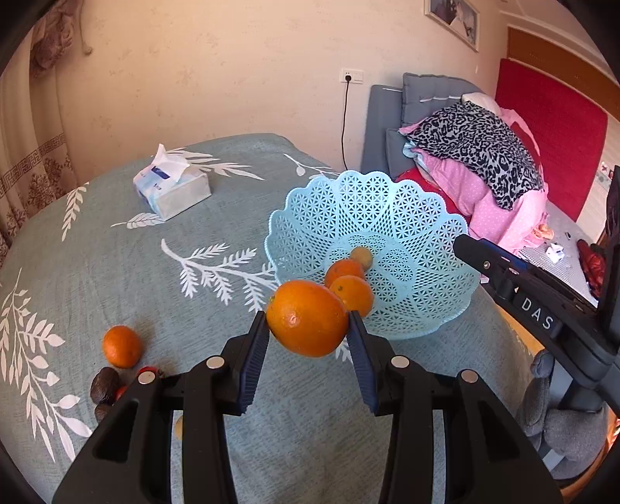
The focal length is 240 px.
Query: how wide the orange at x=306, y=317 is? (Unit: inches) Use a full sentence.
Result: In reality, the orange at x=306, y=317 is 1.5 in wide.
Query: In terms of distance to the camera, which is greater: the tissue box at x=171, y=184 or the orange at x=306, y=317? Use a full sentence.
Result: Of the two, the tissue box at x=171, y=184 and the orange at x=306, y=317, the farther is the tissue box.
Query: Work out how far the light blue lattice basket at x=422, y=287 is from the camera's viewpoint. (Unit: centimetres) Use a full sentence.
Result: The camera sees the light blue lattice basket at x=422, y=287 at a depth of 23.1 cm.
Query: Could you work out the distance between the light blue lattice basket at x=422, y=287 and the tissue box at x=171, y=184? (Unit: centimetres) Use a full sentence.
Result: The segment joining the light blue lattice basket at x=422, y=287 and the tissue box at x=171, y=184 has a length of 34.6 cm.
